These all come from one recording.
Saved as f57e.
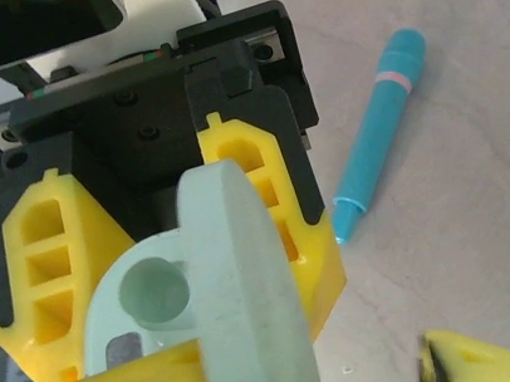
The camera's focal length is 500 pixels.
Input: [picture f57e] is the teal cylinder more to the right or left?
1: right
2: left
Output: 1
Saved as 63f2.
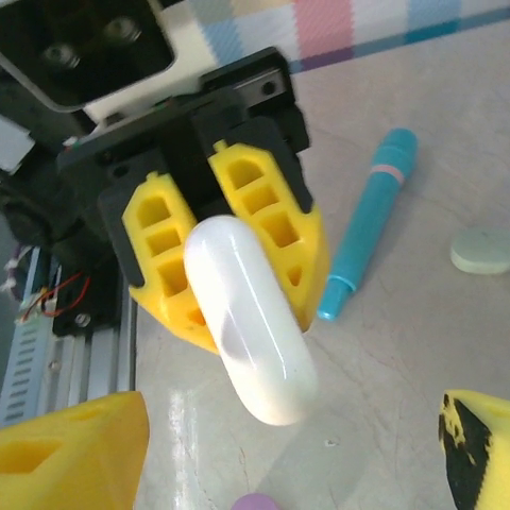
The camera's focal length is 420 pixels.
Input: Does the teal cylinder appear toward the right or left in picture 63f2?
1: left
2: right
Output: 2
